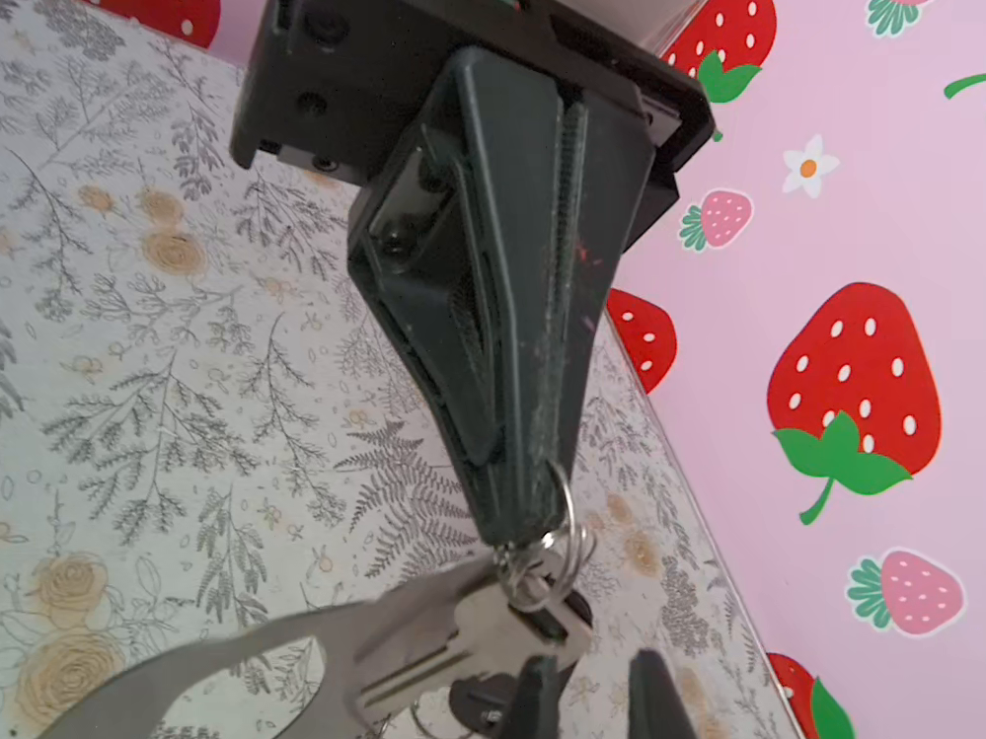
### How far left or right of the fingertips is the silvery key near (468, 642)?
left by 2.2cm

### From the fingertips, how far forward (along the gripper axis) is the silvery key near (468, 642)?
roughly 2.4cm

